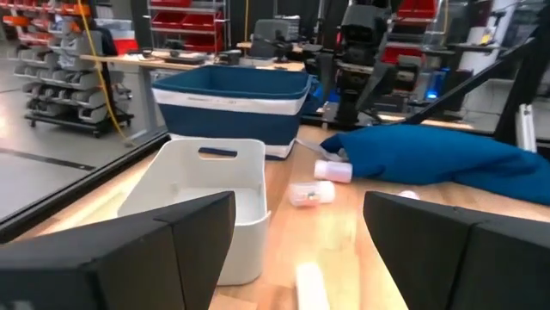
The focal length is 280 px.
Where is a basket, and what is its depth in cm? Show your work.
Location: (234, 102)
Edges: (159, 104), (299, 117)
Apparent size = √((299 − 159)² + (117 − 104)²) = 141 px
Actual size ≈ 25.7 cm
Depth = focal length × actual size / apparent size = 280 × 25.7 / 141 = 51.0 cm
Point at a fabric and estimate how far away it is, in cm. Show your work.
Location: (421, 155)
Edges: (434, 182), (442, 129)
Apparent size = √((442 − 434)² + (182 − 129)²) = 54 px
Actual size ≈ 9.6 cm
Depth = focal length × actual size / apparent size = 280 × 9.6 / 54 = 49.8 cm
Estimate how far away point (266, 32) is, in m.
2.63
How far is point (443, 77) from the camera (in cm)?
329.9
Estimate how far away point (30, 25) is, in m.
2.47
